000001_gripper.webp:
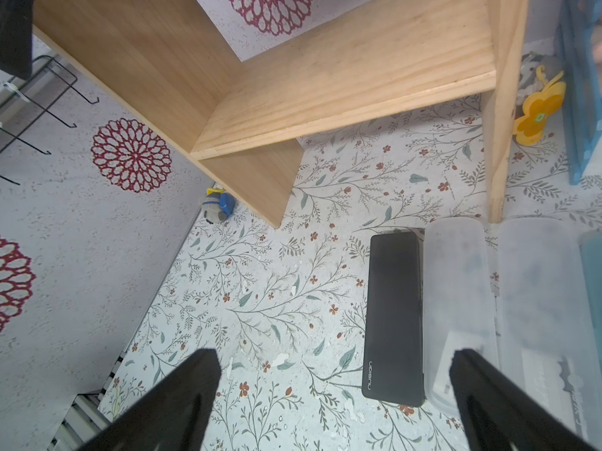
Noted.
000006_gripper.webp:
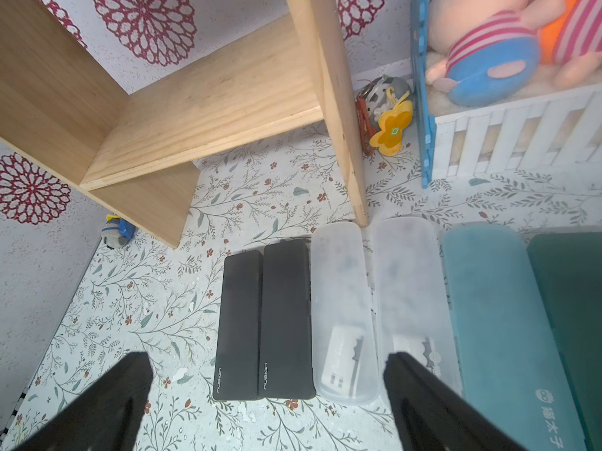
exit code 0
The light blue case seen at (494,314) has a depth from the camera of 269 millimeters.
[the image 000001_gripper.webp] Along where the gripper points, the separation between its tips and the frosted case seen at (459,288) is 187 millimeters.
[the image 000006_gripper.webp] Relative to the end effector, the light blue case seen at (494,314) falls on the right.
